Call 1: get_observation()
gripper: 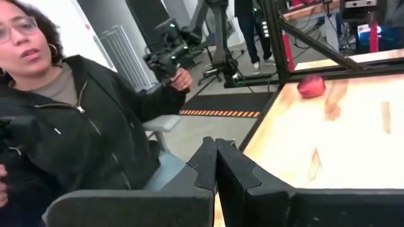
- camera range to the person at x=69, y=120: 1.9 feet
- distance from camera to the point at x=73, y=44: 11.3 feet
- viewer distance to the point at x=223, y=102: 8.4 feet
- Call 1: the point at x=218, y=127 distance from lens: 6.9 feet
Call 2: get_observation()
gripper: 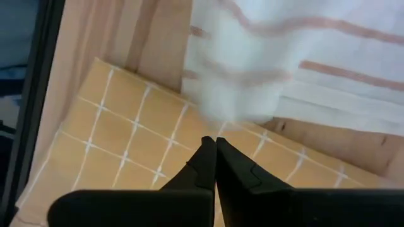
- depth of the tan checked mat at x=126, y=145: 0.5 feet
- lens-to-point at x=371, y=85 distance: 0.5 feet
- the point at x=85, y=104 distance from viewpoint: 0.5 feet
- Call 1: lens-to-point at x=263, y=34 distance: 7.2 feet
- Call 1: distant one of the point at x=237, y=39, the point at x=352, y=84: The point at x=237, y=39
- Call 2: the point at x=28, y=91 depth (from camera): 0.6 feet
